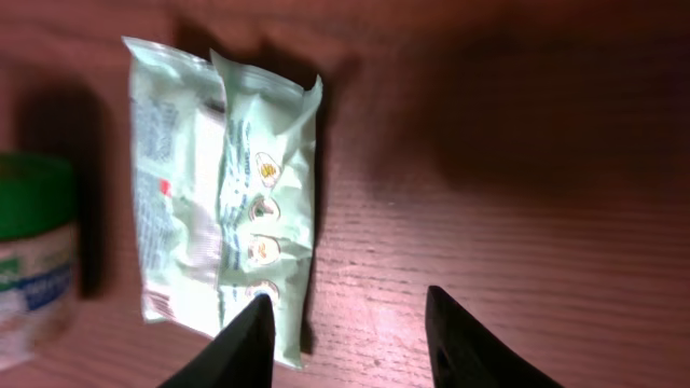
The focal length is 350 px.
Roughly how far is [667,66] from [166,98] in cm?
16.5

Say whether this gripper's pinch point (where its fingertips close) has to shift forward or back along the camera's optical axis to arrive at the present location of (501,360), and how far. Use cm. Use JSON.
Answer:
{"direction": "back", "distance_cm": 3.6}

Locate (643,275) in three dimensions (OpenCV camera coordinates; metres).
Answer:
(0.104, 0.029, 0.120)

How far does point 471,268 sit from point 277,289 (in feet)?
0.249

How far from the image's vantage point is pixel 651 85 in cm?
10.9

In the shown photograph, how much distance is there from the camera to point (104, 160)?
0.171 m

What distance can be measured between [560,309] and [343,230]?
87 millimetres

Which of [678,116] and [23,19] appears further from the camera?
[23,19]

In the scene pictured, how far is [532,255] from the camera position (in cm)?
12.8

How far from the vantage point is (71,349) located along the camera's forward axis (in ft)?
0.670

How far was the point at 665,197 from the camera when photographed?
114mm

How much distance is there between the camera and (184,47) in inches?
5.83

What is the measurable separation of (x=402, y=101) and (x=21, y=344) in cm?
18.7

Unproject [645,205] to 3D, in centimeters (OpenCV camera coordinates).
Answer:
(10.1, 0.4, 11.6)

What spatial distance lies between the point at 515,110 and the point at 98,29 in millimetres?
181

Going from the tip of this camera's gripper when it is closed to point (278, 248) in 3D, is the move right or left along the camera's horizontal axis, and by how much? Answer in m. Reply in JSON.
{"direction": "left", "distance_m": 0.024}

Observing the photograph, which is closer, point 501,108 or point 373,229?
point 501,108

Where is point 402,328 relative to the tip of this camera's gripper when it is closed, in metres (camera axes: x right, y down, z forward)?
(0.026, 0.022, 0.052)

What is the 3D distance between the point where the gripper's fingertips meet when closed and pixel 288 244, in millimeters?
48

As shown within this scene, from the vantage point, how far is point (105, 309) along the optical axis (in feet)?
0.625

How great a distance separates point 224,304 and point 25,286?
8.5cm

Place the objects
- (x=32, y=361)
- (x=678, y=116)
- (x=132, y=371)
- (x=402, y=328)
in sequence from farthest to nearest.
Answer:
(x=32, y=361) > (x=132, y=371) > (x=402, y=328) > (x=678, y=116)

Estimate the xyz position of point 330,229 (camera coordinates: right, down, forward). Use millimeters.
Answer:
(-5, 15, 147)

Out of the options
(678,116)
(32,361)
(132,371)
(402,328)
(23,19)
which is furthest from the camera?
(32,361)

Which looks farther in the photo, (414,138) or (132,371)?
(132,371)

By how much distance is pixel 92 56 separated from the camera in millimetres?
161

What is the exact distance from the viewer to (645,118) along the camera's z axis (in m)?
0.111
